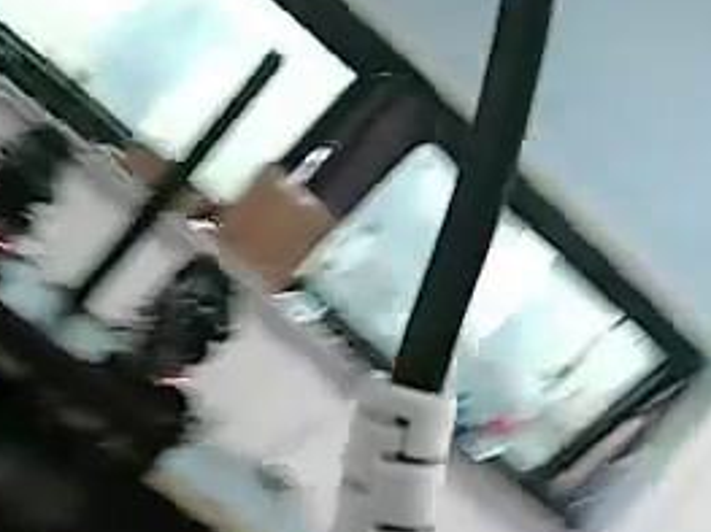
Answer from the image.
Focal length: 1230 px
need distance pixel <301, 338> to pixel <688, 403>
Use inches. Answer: Best guess: 25.5 inches.
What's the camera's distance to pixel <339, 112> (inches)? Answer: Roughly 76.1 inches from the viewpoint.
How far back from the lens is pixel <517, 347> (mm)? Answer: 1961 millimetres from the camera.
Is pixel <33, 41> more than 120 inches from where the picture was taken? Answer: No
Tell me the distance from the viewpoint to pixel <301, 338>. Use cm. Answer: Its depth is about 194.9 centimetres.
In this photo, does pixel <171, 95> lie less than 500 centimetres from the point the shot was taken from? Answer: Yes
